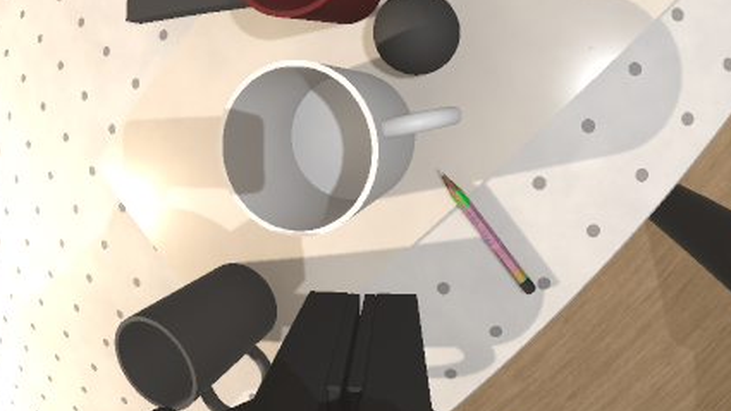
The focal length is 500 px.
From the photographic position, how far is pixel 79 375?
47.8cm

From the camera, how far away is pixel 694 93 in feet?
0.857

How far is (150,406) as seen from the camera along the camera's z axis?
0.449 metres

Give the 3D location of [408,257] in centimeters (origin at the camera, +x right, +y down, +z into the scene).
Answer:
(2.9, 3.5, 33.7)

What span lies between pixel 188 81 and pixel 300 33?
0.100 meters

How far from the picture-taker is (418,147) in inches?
12.50

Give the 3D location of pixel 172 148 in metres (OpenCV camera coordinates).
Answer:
(-0.154, -0.043, 0.374)

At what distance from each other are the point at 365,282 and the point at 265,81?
16.0 cm

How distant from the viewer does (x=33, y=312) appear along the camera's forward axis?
484 mm

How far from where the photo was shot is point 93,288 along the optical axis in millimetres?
438

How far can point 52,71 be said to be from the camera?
0.407 meters

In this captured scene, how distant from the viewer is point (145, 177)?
0.388 m
